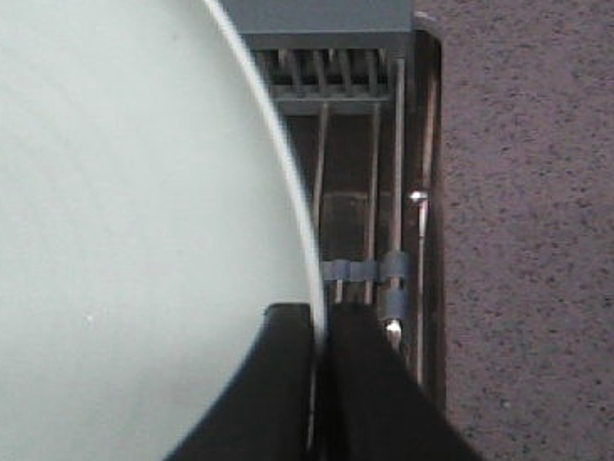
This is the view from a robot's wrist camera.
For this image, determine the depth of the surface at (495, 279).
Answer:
398 mm
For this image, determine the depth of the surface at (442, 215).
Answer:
421 mm
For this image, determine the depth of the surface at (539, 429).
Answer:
362 mm
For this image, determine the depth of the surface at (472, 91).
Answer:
452 mm
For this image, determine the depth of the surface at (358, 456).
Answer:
80 mm
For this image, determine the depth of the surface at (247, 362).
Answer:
99 mm
